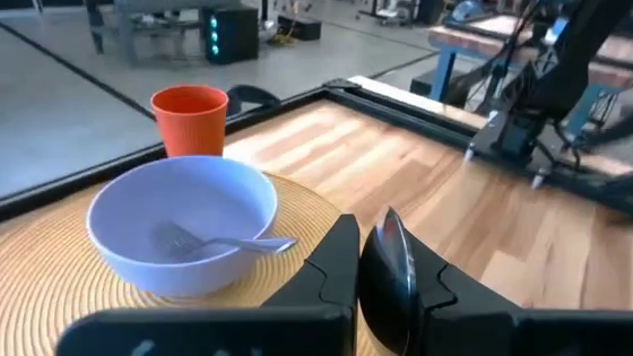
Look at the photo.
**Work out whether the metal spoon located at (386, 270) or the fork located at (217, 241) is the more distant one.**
Checking the metal spoon located at (386, 270) against the fork located at (217, 241), the farther from the camera turns out to be the fork.

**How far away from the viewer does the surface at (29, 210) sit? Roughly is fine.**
The distance from the camera to the surface at (29, 210) is 41 centimeters.

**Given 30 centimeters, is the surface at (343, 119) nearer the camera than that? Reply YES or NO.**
NO

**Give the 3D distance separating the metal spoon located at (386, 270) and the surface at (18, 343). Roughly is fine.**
Straight-line distance, the metal spoon located at (386, 270) to the surface at (18, 343): 33 centimeters.

